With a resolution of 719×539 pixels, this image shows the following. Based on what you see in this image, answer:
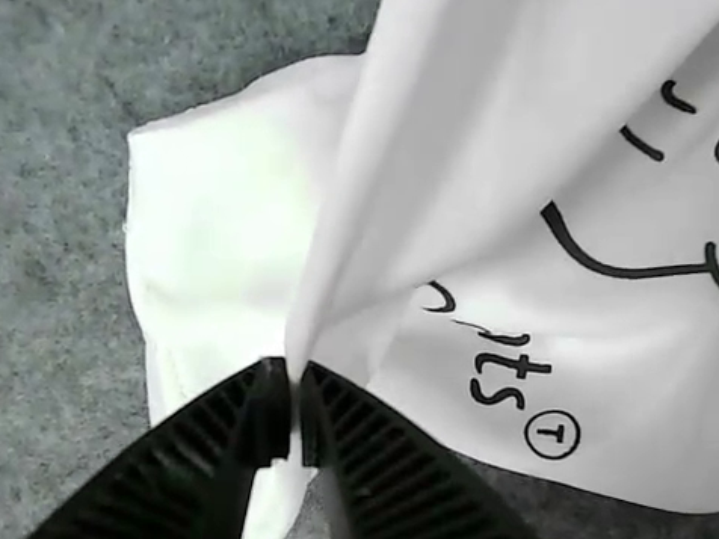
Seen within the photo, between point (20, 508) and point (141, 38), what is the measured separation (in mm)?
132

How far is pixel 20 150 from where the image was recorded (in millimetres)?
164

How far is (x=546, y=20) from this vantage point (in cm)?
13.7

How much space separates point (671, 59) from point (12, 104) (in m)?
0.14

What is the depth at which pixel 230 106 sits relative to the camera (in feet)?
0.50

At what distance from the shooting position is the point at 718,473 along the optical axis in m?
0.17

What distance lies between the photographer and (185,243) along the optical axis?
0.516 feet

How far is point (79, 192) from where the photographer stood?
0.545ft

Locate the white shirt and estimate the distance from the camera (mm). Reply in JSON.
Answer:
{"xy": [532, 139], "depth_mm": 143}

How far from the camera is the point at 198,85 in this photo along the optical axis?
15.9 cm

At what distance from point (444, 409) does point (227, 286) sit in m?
0.06

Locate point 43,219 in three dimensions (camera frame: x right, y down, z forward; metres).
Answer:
(-0.079, -0.012, 0.168)

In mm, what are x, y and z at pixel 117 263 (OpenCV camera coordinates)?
(-61, -2, 170)

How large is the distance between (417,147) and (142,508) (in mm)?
86

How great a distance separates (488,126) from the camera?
0.466ft
